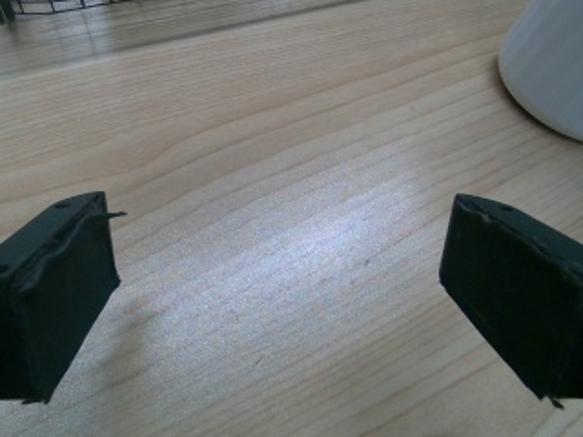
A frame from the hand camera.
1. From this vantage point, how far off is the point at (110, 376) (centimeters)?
10.7cm
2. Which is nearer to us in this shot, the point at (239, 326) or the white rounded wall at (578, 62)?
The point at (239, 326)
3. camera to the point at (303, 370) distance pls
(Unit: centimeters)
11.9cm
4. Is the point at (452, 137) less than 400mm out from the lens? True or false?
True
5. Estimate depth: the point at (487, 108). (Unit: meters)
0.196m
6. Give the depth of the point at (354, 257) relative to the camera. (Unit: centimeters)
14.1cm
